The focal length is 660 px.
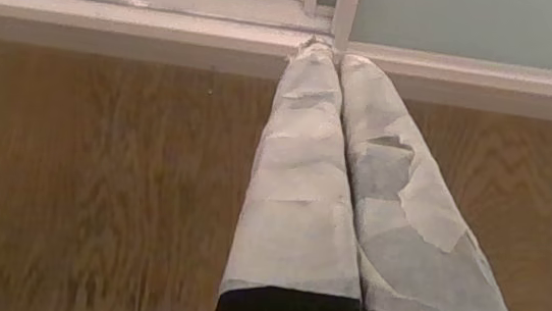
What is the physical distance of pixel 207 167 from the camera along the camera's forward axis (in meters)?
0.769

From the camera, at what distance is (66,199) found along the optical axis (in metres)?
0.747

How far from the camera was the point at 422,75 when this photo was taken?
0.767 metres

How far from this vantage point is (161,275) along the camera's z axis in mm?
723

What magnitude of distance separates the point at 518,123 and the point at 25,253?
0.600m

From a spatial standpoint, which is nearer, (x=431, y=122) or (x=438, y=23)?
(x=438, y=23)

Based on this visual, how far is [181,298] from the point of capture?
0.716 metres

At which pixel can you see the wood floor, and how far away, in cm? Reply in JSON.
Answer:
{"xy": [25, 198], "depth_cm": 74.4}

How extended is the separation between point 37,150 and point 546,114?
0.617 m

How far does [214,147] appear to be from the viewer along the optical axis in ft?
2.555

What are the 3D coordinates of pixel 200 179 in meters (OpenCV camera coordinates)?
(-0.087, 0.027, 0.764)

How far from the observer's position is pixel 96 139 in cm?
77.4

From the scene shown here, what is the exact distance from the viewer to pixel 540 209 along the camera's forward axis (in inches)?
30.52

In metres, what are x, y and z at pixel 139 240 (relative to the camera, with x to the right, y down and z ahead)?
(-0.151, 0.093, 0.736)

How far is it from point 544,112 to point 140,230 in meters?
0.506

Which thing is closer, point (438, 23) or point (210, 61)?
point (438, 23)

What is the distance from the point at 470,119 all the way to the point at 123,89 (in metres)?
0.428
